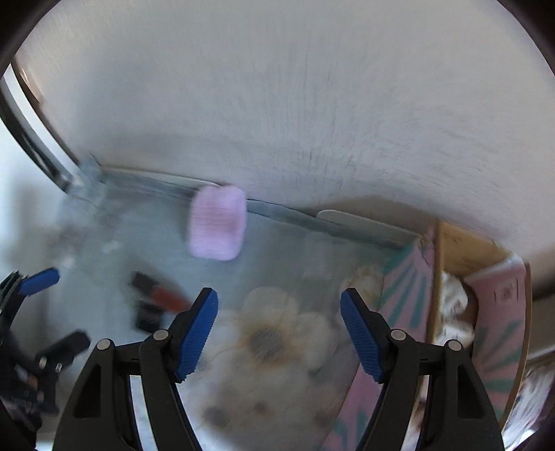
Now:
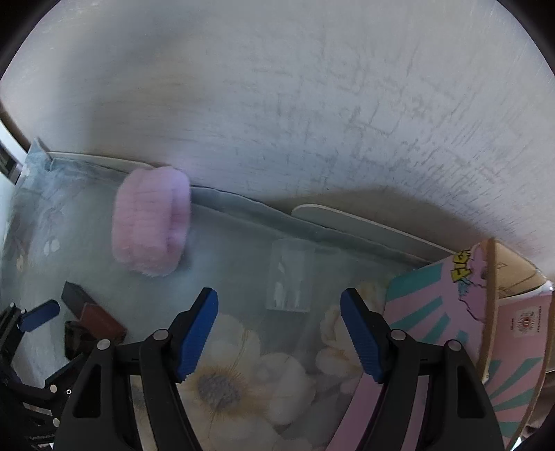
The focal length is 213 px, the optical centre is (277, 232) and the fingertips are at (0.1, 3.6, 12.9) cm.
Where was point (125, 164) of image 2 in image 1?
[190, 181]
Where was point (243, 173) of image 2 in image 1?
[284, 191]
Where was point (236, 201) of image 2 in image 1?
[277, 209]
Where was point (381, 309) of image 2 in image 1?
[381, 282]
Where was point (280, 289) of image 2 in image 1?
[310, 268]
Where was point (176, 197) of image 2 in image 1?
[238, 207]
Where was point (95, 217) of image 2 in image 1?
[162, 223]
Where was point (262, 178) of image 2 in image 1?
[297, 194]
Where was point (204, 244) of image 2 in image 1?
[256, 239]
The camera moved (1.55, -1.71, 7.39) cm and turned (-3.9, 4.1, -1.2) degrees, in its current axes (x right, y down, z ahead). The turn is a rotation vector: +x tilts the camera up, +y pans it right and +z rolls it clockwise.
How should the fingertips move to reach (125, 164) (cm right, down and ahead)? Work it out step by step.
Match in image 1: (190, 181)
Lens distortion: too large to triangulate
Depth ~ 15.7 cm
Right of the camera ~ -14.4 cm
Down from the camera ~ -6.5 cm
Offset = (right, down, depth) - fingertips = (-14.4, -6.5, 15.7) - (0.1, 3.6, 12.9) = (-14.5, -10.1, 2.8) cm
Is that point where the fingertips would close? no
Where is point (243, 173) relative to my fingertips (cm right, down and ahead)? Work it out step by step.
Match in image 1: (284, 191)
Lens distortion: small
Without the rotation = (284, 191) rotated by (3.9, -4.1, 1.2) degrees = (270, 176)
Shift in x = 270 - 243 = 27 px
Pixels from centre = 270 - 277 = -7 px
Depth = (focal length * move right - pixels from centre * move ahead) / shift = (213 * 1.55 - (-7) * 7.39) / 27 = (330.15 - (-51.73)) / 27 = 381.88 / 27 = 14.1 cm
Right of the camera = (x - centre x) * depth / focal length = (243 - 277) * 14.1 / 213 = -2.3 cm
Down from the camera = (y - centre y) * depth / focal length = (173 - 232) * 14.1 / 213 = -3.9 cm
Offset = (right, down, depth) - fingertips = (-2.3, -3.9, 14.1) - (0.1, 3.6, 12.9) = (-2.4, -7.5, 1.2) cm
Is that point where the fingertips would close? no
